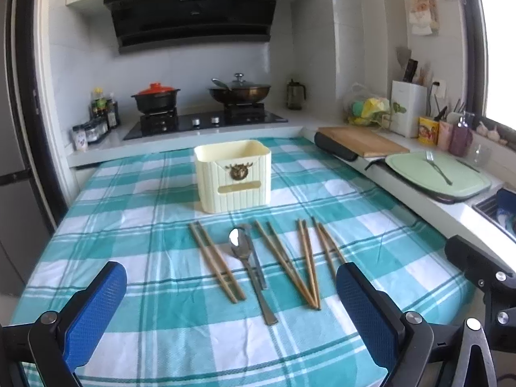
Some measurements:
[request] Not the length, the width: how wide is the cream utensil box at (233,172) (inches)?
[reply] approximately 6.3 inches
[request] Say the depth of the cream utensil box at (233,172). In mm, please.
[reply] approximately 518 millimeters
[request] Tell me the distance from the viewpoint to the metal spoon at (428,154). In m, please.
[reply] approximately 0.601 meters
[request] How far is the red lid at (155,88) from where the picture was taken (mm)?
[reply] approximately 1098 millimeters
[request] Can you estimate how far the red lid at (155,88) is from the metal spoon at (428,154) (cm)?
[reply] approximately 117.7 centimeters
